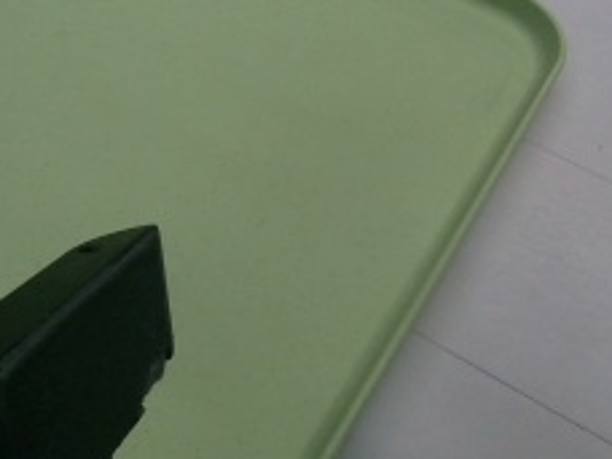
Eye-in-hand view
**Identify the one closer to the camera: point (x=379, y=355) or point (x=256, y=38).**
Point (x=379, y=355) is nearer.

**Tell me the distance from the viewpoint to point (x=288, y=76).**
It's about 9.4 inches away.

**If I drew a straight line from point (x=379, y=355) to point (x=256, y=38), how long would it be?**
Estimated: 5.6 inches.

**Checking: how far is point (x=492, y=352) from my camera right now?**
Looks like 7.4 inches.

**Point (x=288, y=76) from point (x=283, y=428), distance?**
Approximately 5.3 inches.

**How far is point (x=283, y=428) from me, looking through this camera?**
7.1 inches.

